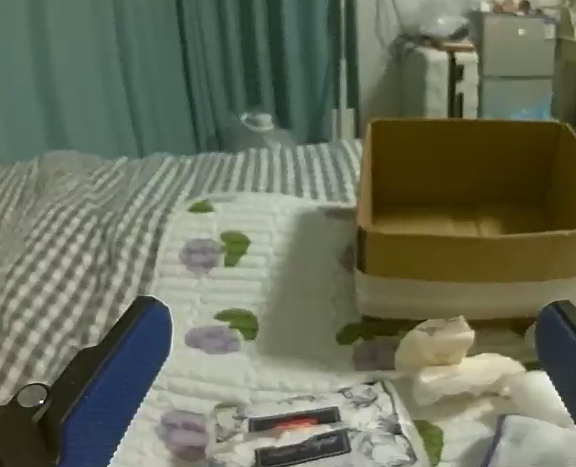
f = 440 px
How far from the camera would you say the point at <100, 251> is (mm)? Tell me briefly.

Around 441 mm.

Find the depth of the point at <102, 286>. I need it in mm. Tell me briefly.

Close to 402 mm.

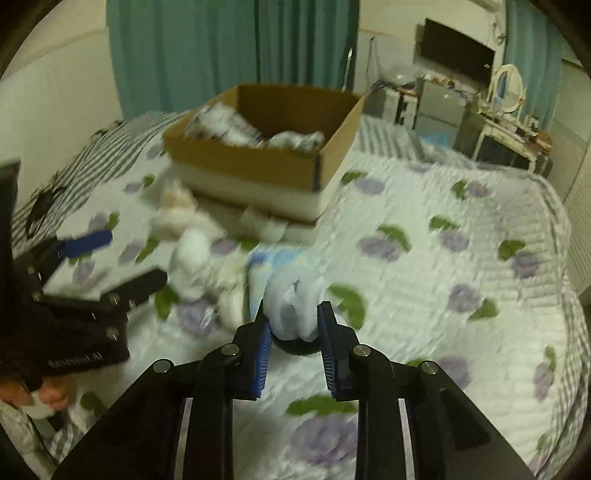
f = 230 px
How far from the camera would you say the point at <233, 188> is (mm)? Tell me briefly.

Around 255 mm.

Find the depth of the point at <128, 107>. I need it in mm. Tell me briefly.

Close to 645 mm.

